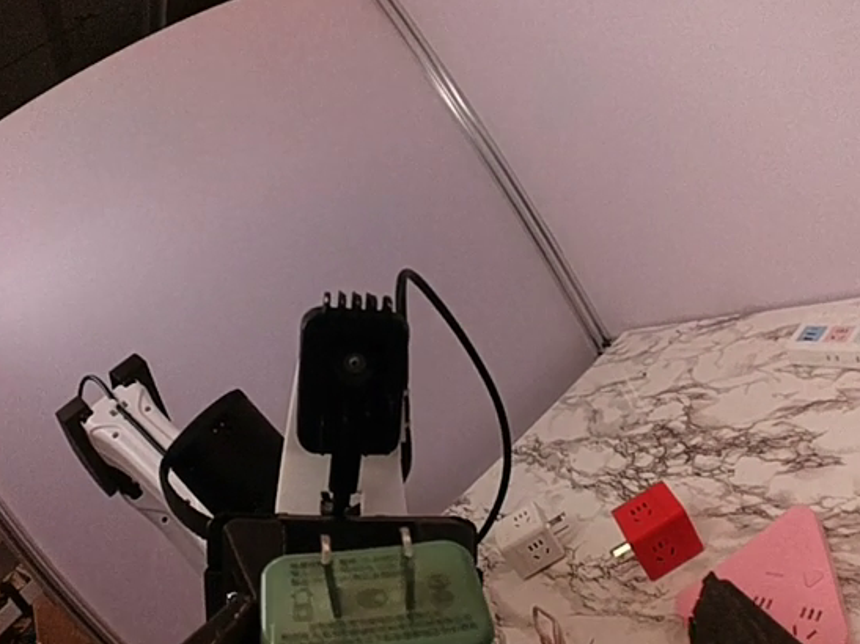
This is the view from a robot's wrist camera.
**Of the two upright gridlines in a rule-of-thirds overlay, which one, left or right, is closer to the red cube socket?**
right

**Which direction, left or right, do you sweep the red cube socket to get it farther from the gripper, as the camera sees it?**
right

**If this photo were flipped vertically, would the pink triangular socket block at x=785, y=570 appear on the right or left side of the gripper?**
right

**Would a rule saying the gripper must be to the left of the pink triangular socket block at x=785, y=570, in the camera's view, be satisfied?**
yes

